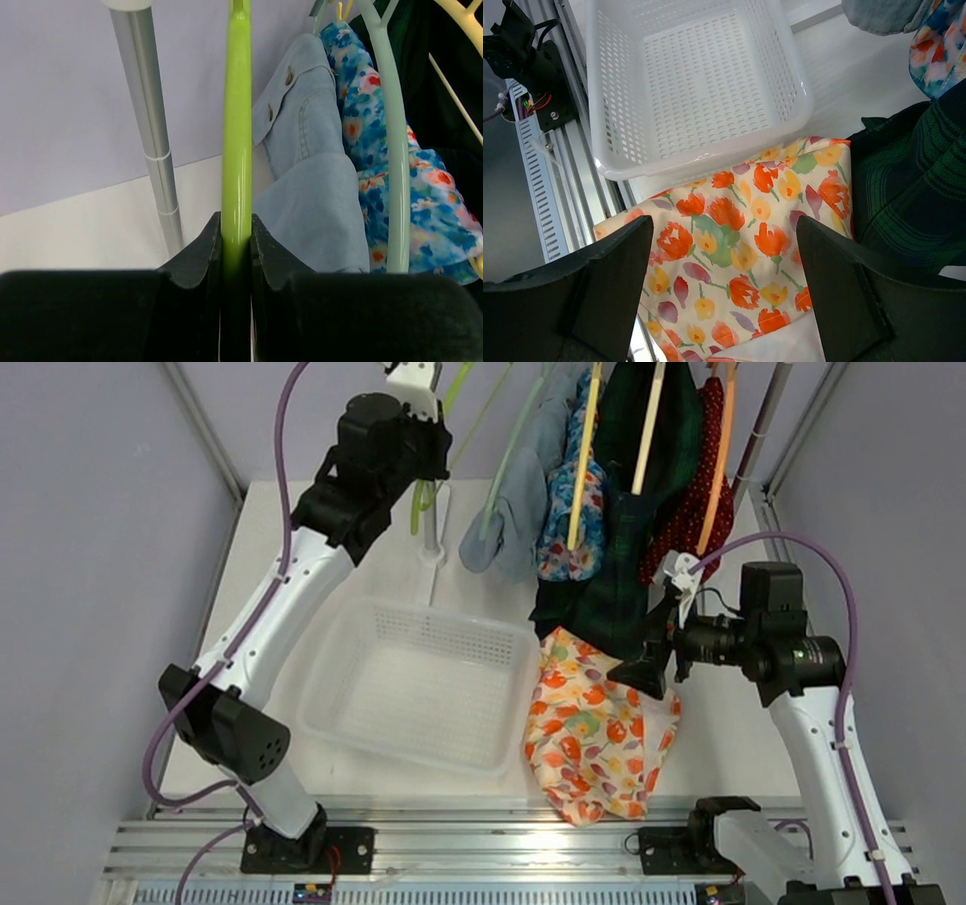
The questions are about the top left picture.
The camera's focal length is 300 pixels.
The distance from the camera to pixel (248, 207) comes out to 11.5 cm.
Measured from the camera, pixel (412, 235) is 25.7 cm away.
As for pixel (223, 278) and pixel (424, 57), the farther away is pixel (424, 57).
Of pixel (172, 117) and pixel (119, 69), the one with the larger depth is pixel (172, 117).
Relative to the camera, pixel (351, 270) sits at a depth of 22.0 cm.
